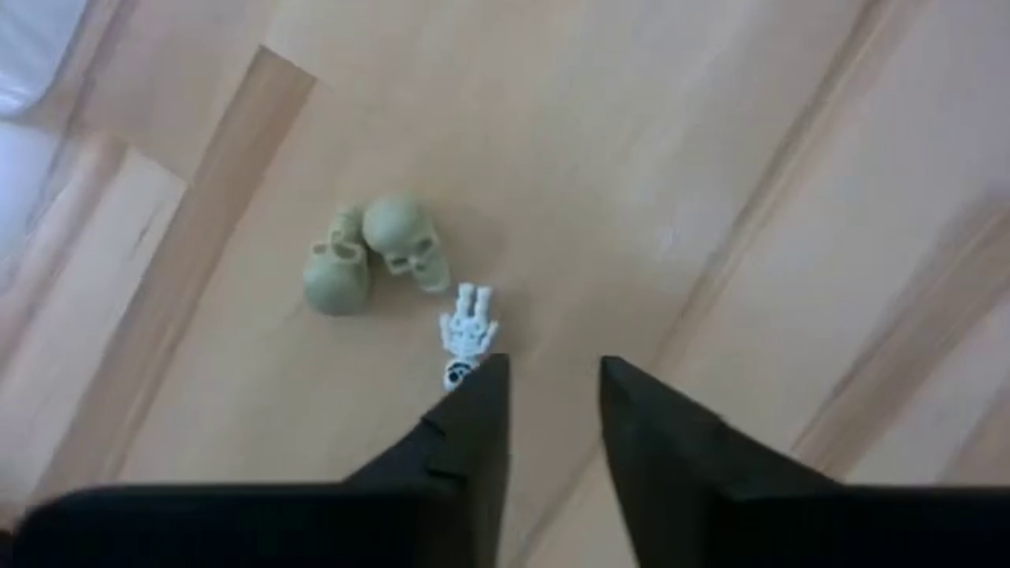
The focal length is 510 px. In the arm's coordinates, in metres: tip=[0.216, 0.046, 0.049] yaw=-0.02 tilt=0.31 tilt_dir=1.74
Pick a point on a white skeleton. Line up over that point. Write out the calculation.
White skeleton: at (467, 328)
Where the gripper would land: (552, 338)
Error right in the image ≈ -0.027 m
Error up in the image ≈ 0.003 m
Image right, in the arm's axes = (cos(yaw), sin(yaw)) = (cos(-0.02), sin(-0.02)) = (1.000, -0.020)
Image up, in the arm's axes = (-sin(yaw), cos(yaw)) = (0.020, 1.000)
Move = error right · image right + error up · image up = -0.027 · (1.000, -0.020) + 0.003 · (0.020, 1.000) = (-0.027, 0.004) m
Goal = tip + move = (0.216, 0.046) + (-0.027, 0.004) = (0.189, 0.050) m
Length of the move = √((-0.027)² + 0.004²) = 0.027 m
Already lined up (within 0.02 m)? 0.027 ≥ 0.02, so no
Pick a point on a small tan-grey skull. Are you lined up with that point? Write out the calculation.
Small tan-grey skull: at (401, 237)
Where the gripper would land: (552, 338)
Error right in the image ≈ -0.045 m
Error up in the image ≈ 0.032 m
Image right, in the arm's axes = (cos(yaw), sin(yaw)) = (cos(-0.02), sin(-0.02)) = (1.000, -0.020)
Image up, in the arm's axes = (-sin(yaw), cos(yaw)) = (0.020, 1.000)
Move = error right · image right + error up · image up = -0.045 · (1.000, -0.020) + 0.032 · (0.020, 1.000) = (-0.044, 0.033) m
Goal = tip + move = (0.216, 0.046) + (-0.044, 0.033) = (0.172, 0.079) m
Length of the move = √((-0.044)² + 0.033²) = 0.055 m
Lined up (within 0.02 m)? 0.055 ≥ 0.02, so no
